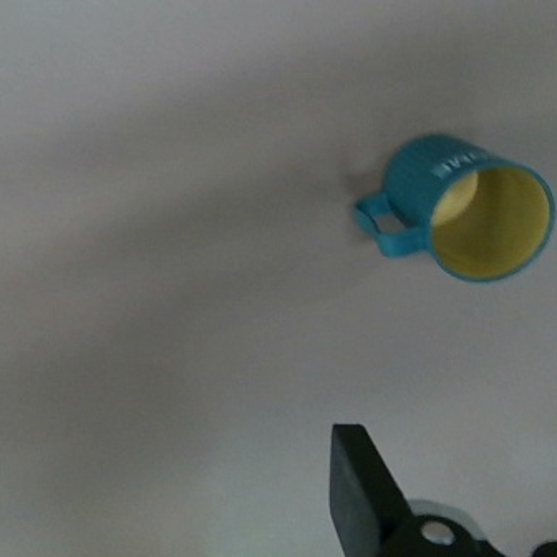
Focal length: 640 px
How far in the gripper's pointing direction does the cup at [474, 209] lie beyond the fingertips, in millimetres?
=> 320
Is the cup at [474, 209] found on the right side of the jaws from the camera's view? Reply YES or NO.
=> YES
